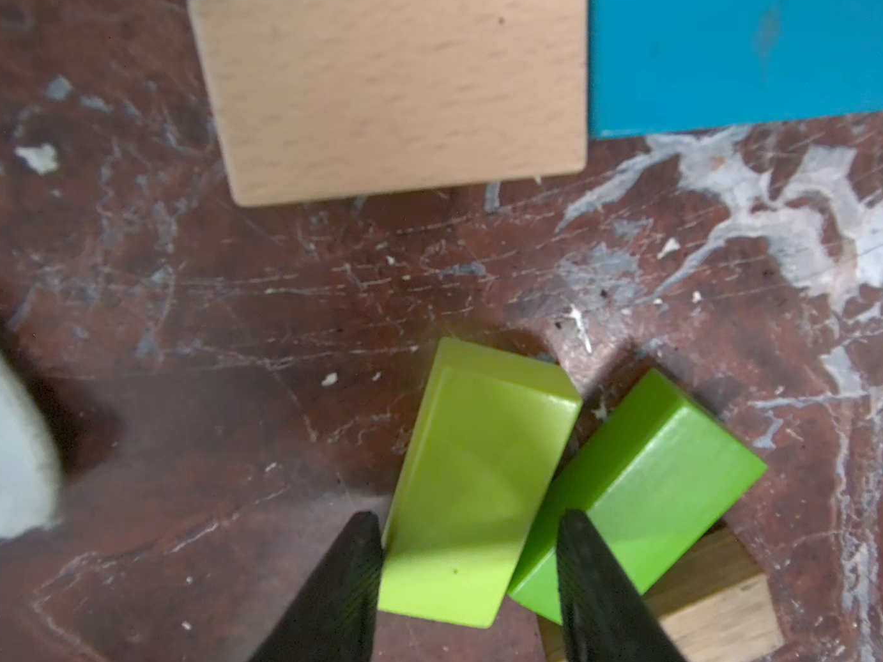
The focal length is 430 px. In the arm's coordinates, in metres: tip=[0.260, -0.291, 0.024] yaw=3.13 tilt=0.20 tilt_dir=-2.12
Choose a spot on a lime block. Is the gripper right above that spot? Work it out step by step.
Lime block: at (476, 478)
Where the gripper would land: (469, 533)
Error right in the picture ≈ 0.001 m
Error up in the picture ≈ 0.014 m
Picture right, in the arm's axes = (cos(yaw), sin(yaw)) = (cos(3.13), sin(3.13)) = (-1.000, 0.012)
Picture up, in the arm's axes = (-sin(yaw), cos(yaw)) = (-0.012, -1.000)
Move = error right * picture right + error up * picture up = 0.001 * (-1.000, 0.012) + 0.014 * (-0.012, -1.000) = (-0.001, -0.014) m
New position = tip + move = (0.260, -0.291) + (-0.001, -0.014) = (0.259, -0.305) m
Length of the move = sqrt((-0.001)^2 + (-0.014)^2) = 0.014 m
Lined up (within 0.02 m)? 0.014 < 0.02, so yes
